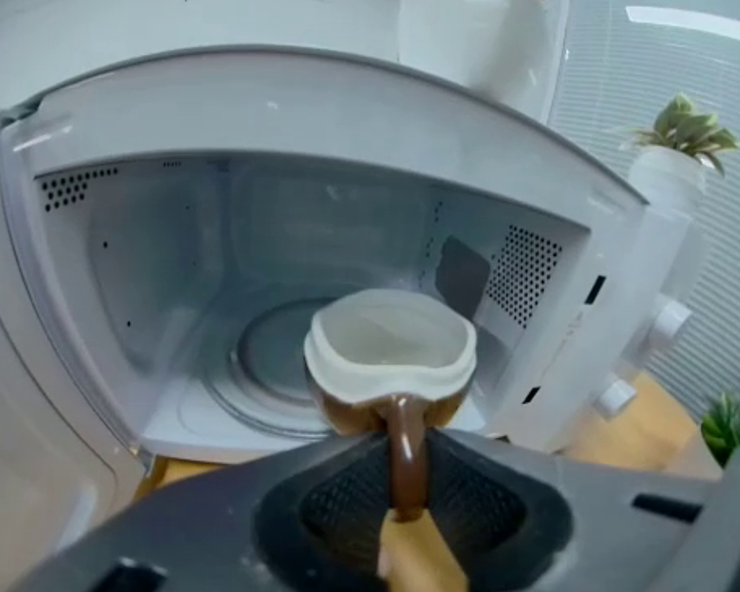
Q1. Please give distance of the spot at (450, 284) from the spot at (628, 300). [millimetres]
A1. 182 mm.

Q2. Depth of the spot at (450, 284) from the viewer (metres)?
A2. 0.272 m.

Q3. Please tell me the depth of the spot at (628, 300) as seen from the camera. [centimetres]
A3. 10.5 cm.

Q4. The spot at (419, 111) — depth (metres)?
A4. 0.068 m.

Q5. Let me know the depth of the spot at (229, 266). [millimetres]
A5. 326 mm.

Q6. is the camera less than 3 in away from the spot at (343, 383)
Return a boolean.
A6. False

